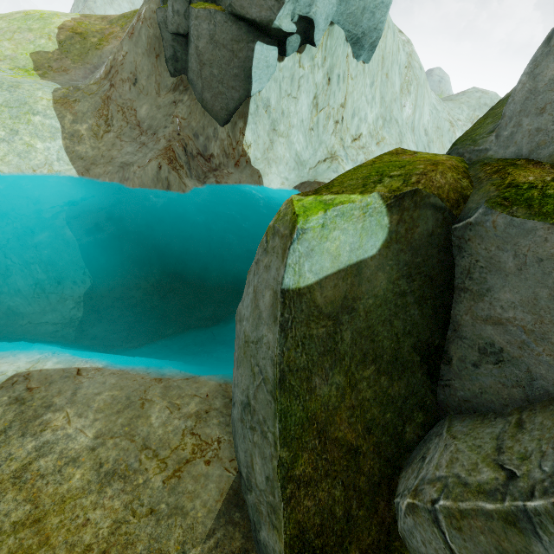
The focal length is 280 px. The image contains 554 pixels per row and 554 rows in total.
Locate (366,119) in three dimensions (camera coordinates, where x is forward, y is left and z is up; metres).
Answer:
(20.25, -6.55, 11.55)

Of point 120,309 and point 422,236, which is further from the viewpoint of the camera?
point 120,309

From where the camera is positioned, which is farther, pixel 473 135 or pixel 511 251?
pixel 473 135

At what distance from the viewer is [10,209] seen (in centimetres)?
1402

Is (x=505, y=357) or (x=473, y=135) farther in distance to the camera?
(x=473, y=135)

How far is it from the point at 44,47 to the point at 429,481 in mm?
32669

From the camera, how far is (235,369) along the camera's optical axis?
5695 millimetres

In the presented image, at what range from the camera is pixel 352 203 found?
3.91 metres

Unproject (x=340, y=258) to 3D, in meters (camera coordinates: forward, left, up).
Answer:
(3.94, -0.90, 0.26)

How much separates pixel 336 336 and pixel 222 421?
380 centimetres

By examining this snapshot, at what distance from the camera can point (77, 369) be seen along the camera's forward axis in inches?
269

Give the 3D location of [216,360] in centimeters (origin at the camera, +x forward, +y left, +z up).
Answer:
(940, 204, -283)

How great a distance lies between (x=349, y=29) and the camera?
16953mm

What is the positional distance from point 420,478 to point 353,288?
2.30 metres

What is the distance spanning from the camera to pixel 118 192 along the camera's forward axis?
51.1 ft

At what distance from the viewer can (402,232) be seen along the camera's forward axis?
3771mm

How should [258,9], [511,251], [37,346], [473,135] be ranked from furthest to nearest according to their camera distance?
[258,9] > [37,346] > [473,135] > [511,251]

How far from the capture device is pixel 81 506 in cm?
476

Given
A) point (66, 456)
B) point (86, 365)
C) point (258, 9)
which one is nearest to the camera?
point (66, 456)

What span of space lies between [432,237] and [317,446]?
338 cm

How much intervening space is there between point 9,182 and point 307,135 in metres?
17.3

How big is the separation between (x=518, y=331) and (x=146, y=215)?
55.9ft

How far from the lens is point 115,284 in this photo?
50.5 ft
